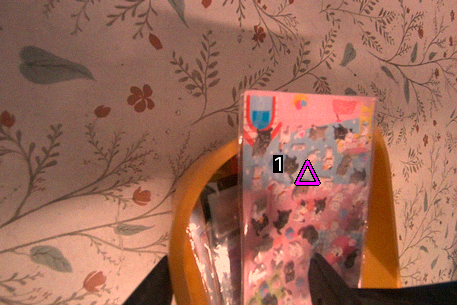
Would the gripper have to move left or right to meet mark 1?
right
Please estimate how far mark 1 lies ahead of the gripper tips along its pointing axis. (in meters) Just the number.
0.029
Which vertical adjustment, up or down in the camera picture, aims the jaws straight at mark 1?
up
